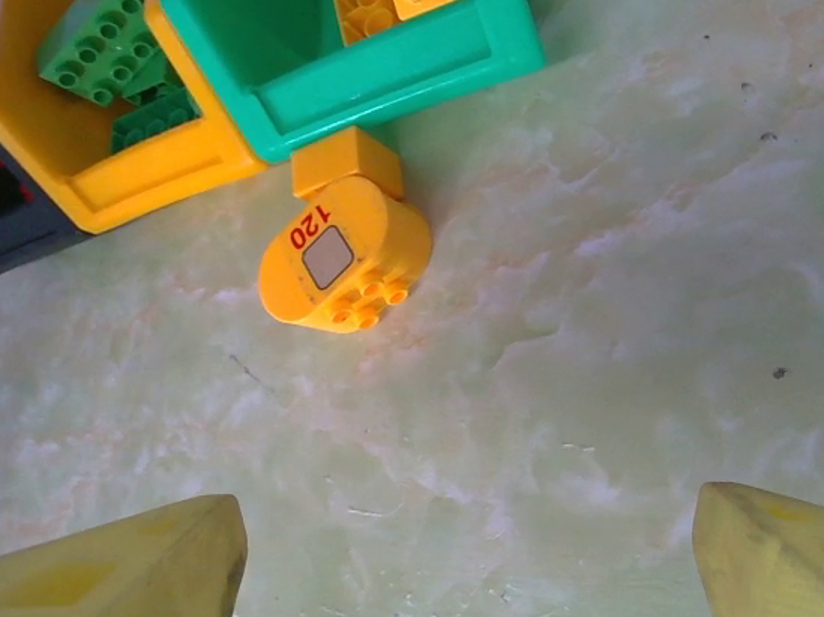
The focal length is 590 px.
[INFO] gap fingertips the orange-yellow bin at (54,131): 29.0 centimetres
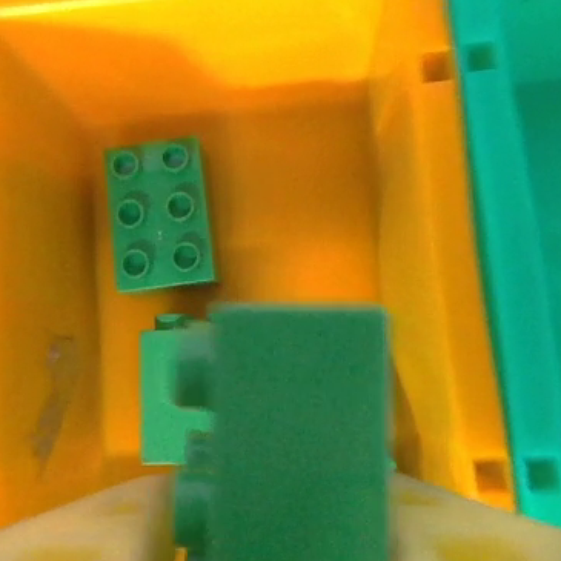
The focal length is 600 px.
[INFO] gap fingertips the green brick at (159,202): 11.9 centimetres
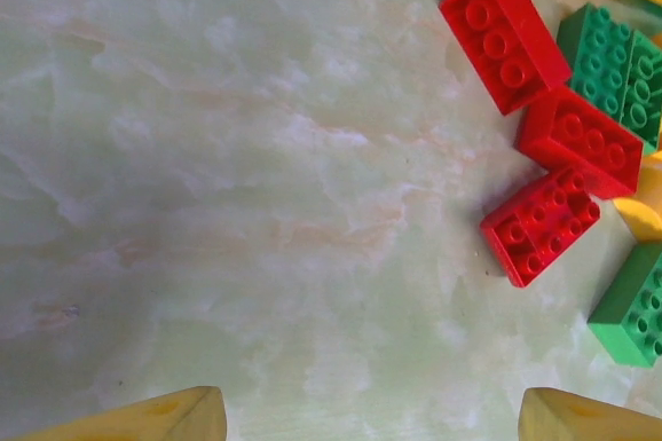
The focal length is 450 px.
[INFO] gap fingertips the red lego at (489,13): 18.1 centimetres
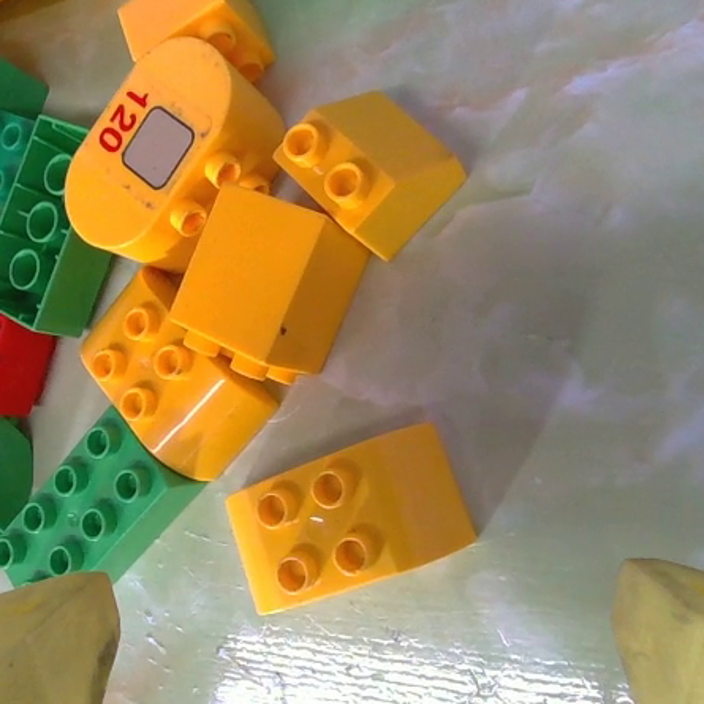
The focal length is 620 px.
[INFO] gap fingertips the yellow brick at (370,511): 5.3 centimetres
